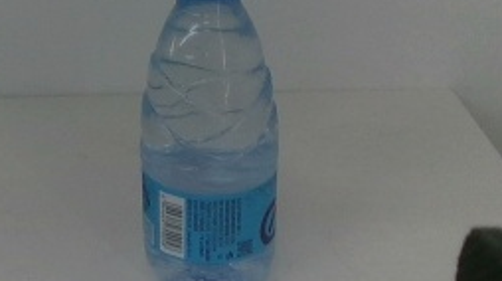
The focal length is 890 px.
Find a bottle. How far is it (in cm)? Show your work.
Location: (208, 109)
Endpoints: (143, 124), (277, 124)
Apparent size = 277 - 143 = 134 px
True size ~ 6.1 cm
Distance = focal length * true size / apparent size = 890 * 6.1 / 134 = 40.5 cm
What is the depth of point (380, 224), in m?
0.48
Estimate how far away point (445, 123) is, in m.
0.59
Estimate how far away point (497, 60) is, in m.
0.62
